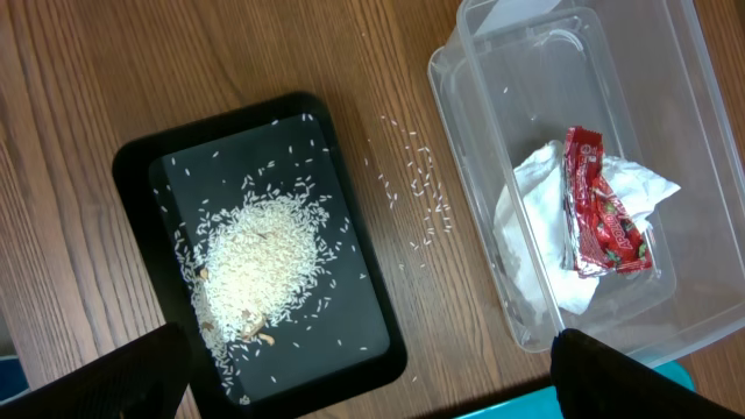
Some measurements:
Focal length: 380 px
### Which side of the fingers is the black tray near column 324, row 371 on, and how far over (inches)? No need to be exact.
left: 2

### Which side of the fingers is the red wrapper near column 607, row 246 on, and how far over (inches)? No need to be exact.
right: 8

### Which side of the fingers is the white napkin near column 637, row 184 on, and how far over (inches)? No need to be exact.
right: 10

### How far forward along the gripper's axis does the red wrapper near column 607, row 246 sit relative to the gripper's fingertips (inches)? No need to be exact.
8

### Which way, up or down in its own camera frame, should the end effector shift to point directly at the black tray?
down

### How far forward of the tool tip is the white napkin near column 637, row 184, along the tool axis (inches)? No need to be exact.
10

